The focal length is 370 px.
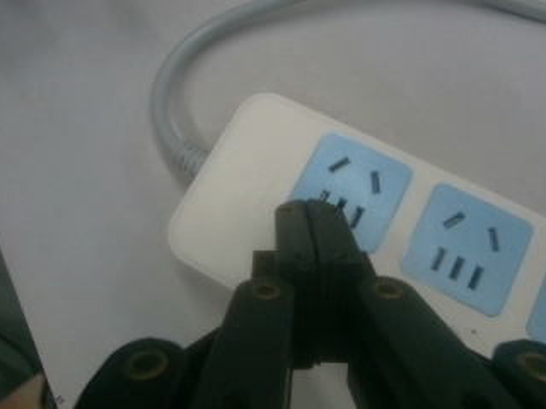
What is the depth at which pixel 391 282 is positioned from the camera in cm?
7.4

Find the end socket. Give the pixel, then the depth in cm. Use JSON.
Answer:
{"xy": [348, 188], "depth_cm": 12.6}

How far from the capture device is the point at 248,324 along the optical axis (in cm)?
6.2

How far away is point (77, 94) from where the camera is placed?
17.4cm

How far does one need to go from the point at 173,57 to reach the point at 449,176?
125mm

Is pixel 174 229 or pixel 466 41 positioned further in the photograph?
pixel 466 41

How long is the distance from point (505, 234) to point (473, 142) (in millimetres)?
54

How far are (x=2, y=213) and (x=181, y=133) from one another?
8.6 cm

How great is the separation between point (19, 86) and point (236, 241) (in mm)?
140

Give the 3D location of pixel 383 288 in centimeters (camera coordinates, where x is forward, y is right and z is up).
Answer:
(7.2, 2.1, -1.6)

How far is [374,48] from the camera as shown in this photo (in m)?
0.171

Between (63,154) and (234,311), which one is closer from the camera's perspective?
(234,311)

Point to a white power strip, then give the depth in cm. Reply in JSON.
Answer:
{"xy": [388, 247], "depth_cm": 12.1}

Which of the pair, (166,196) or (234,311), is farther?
(166,196)

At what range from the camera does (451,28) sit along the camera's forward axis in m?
0.171

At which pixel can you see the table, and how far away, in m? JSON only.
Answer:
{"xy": [65, 103], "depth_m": 0.173}

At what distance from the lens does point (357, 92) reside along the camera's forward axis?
167 millimetres

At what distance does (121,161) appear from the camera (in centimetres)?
16.5

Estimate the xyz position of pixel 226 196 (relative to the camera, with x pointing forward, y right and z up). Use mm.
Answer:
(129, -16, 3)

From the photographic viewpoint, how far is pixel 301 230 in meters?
0.087
